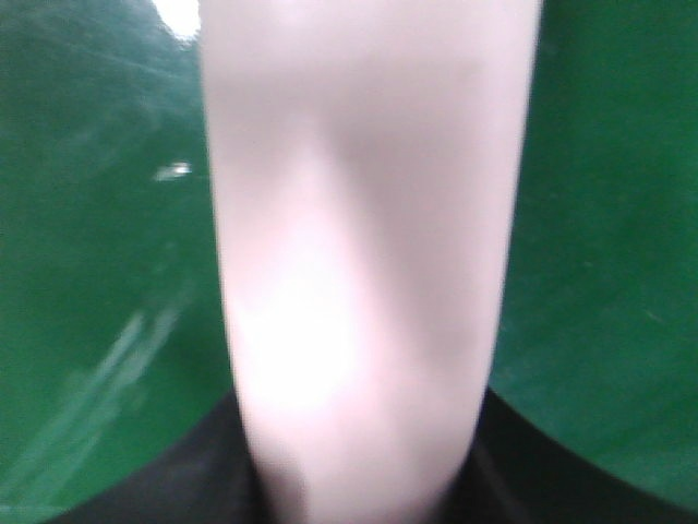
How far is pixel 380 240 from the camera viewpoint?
2.89 inches

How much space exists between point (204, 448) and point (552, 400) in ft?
0.424

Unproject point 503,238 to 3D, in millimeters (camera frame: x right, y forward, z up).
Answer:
(23, 81, 1)

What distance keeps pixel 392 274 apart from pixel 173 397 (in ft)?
0.394

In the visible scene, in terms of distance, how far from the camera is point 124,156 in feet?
0.455

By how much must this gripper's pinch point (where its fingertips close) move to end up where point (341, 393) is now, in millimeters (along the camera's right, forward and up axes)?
(-1, -37, 7)

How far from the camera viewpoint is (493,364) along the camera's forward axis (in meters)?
0.168

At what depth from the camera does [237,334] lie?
8.2 cm

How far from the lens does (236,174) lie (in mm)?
75

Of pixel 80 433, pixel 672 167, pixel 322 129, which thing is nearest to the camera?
pixel 322 129

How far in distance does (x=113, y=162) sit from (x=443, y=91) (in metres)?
0.102

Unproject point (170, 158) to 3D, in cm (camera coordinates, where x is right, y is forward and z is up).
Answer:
(-4.6, 13.9, 2.2)

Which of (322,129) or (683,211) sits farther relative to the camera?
(683,211)

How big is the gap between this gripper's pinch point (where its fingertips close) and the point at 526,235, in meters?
0.066

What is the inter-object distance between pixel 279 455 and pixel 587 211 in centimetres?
11.2

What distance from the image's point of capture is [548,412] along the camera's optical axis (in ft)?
0.576

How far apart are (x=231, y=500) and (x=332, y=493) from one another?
12 millimetres

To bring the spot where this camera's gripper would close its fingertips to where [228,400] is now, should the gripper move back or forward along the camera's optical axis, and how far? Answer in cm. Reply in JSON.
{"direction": "back", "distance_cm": 2.5}

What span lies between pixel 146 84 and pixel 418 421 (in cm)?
10.2

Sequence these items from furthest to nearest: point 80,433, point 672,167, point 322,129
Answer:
point 80,433
point 672,167
point 322,129

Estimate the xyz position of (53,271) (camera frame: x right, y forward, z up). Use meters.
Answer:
(-0.083, 0.151, -0.008)

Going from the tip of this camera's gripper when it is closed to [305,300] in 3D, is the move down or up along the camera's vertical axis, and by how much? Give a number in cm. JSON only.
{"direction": "up", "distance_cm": 2.2}

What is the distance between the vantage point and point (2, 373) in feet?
0.537

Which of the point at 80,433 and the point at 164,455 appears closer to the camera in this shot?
the point at 164,455

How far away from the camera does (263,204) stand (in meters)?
0.074

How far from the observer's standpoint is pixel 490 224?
77mm

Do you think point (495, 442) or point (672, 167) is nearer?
point (495, 442)
